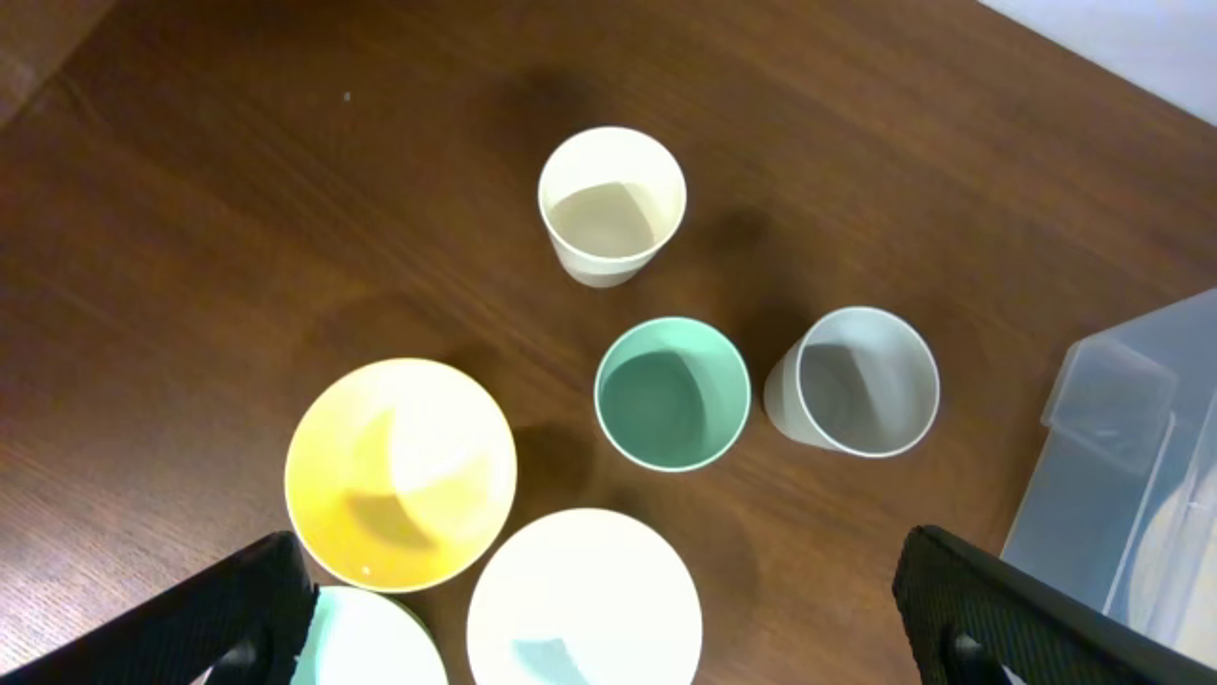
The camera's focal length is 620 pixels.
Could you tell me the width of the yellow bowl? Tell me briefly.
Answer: Side to side, the width of the yellow bowl is about 119 millimeters.
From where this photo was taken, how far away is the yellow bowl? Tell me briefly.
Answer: The camera is separated from the yellow bowl by 367 millimeters.
